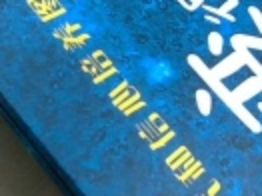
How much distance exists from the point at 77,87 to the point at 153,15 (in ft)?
0.102

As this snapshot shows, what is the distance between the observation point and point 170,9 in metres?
0.114

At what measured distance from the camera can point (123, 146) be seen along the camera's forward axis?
87 millimetres

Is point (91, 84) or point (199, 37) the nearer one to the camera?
point (91, 84)

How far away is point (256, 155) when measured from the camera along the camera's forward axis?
9.9 cm

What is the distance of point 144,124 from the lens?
9.2 centimetres

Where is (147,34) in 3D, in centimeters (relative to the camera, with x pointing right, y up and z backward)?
(0.4, 1.5, -10.5)

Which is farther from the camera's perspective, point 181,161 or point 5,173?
point 5,173

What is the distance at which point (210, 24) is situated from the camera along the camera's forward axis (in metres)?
0.118

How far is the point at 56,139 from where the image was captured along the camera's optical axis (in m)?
0.083

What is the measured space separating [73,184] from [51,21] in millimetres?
38

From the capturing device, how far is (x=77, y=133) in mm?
85

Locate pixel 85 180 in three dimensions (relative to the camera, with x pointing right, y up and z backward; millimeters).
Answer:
(-9, -16, -80)

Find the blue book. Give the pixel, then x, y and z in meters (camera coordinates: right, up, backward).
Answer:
(233, 34), at (0.027, 0.017, -0.119)

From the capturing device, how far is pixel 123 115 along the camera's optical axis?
3.58 inches

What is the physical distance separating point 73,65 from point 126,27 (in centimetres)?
1.9

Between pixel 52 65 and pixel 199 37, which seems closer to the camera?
pixel 52 65
